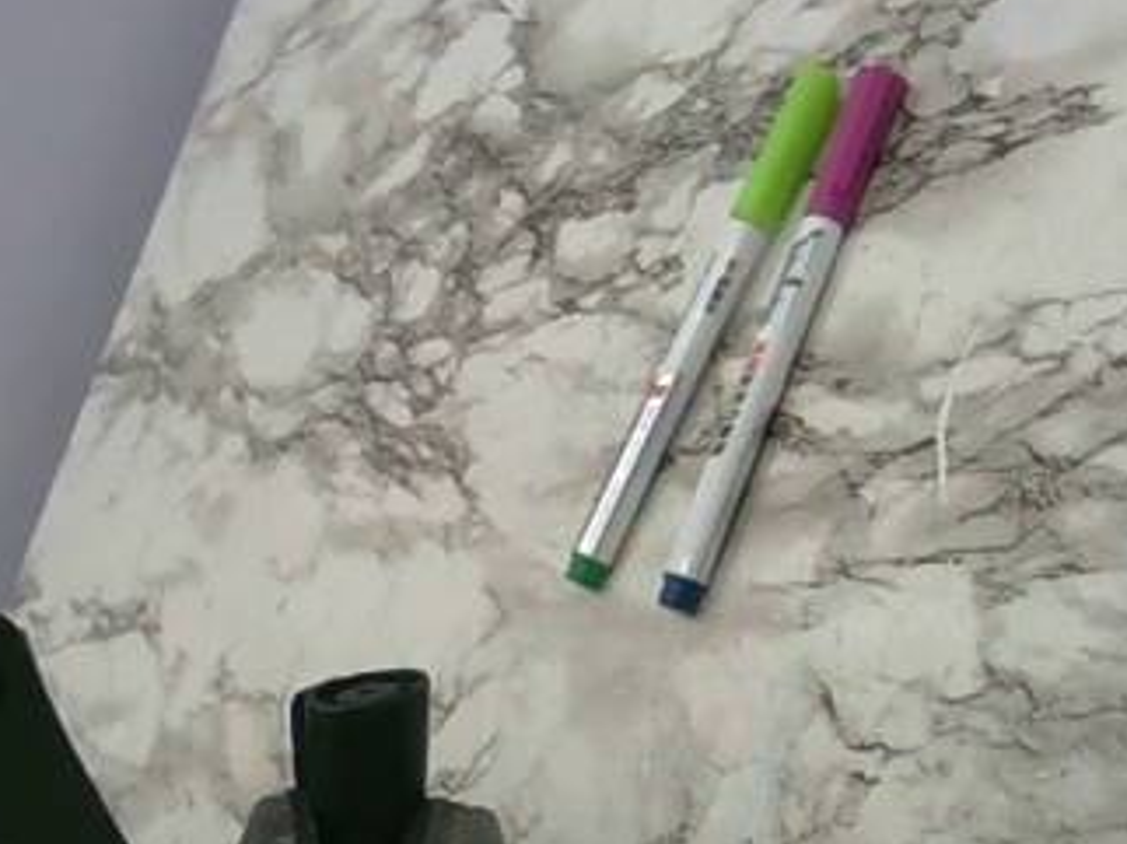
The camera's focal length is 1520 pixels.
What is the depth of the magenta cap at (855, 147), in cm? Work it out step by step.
Real span ≈ 3.9 cm
Opposite edges: (827, 218), (887, 68)
Span in pixels = √((887 − 827)² + (218 − 68)²) = 162 px
Distance = focal length × real span ÷ span in pixels = 1520 × 3.9 ÷ 162 = 36.6 cm
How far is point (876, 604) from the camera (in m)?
0.320
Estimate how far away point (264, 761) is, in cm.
49.8
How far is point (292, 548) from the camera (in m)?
0.533
